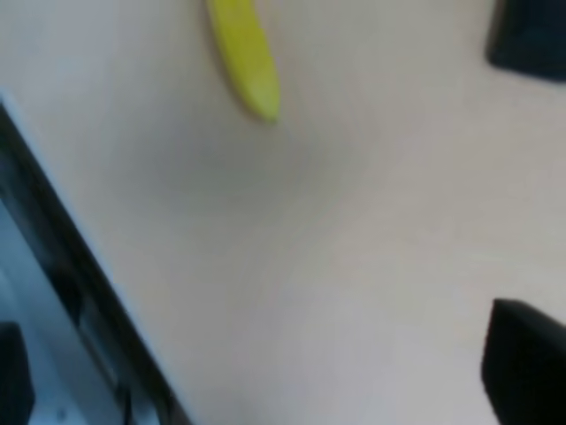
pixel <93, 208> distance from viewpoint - 348 millimetres.
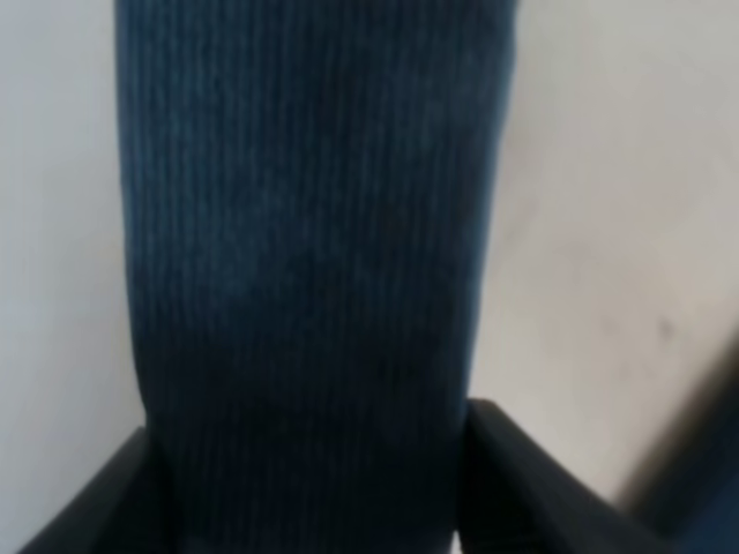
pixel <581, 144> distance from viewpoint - 359 millimetres.
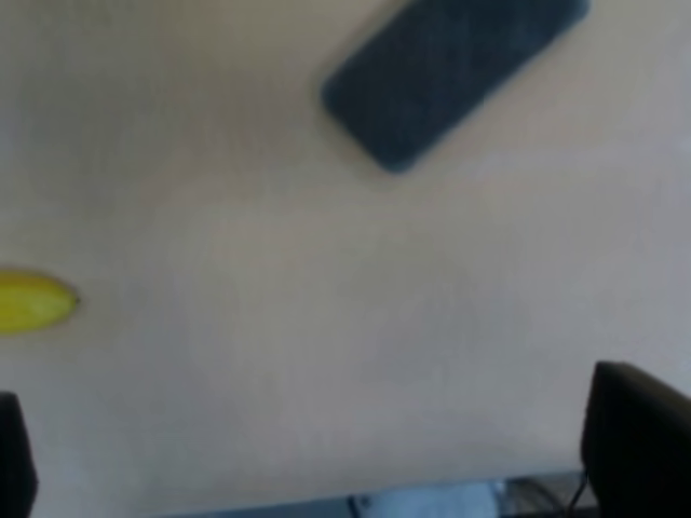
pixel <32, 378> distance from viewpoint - 376 millimetres.
